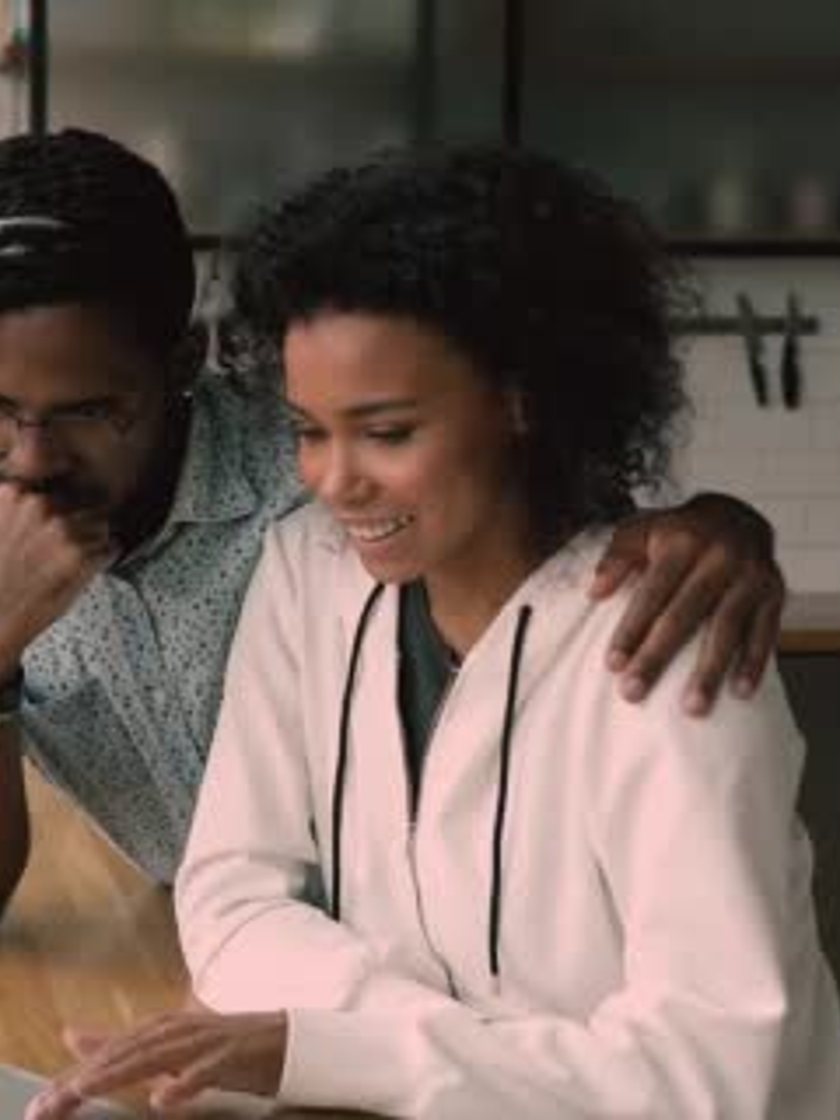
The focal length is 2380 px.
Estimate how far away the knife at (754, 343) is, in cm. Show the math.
Edges: (743, 293), (766, 407)
Actual size across the view: about 22.2 cm
Size in the image = sqrt((766 - 743)^2 + (407 - 293)^2) = 116 px
Distance from the camera = focal length * actual size / size in the image = 2380 * 22.2 / 116 = 455.5 cm
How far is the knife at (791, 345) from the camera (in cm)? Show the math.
Edges: (795, 294), (790, 410)
Actual size across the view: about 22.1 cm
Size in the image = sqrt((795 - 790)^2 + (410 - 294)^2) = 116 px
Distance from the camera = focal length * actual size / size in the image = 2380 * 22.1 / 116 = 453.4 cm
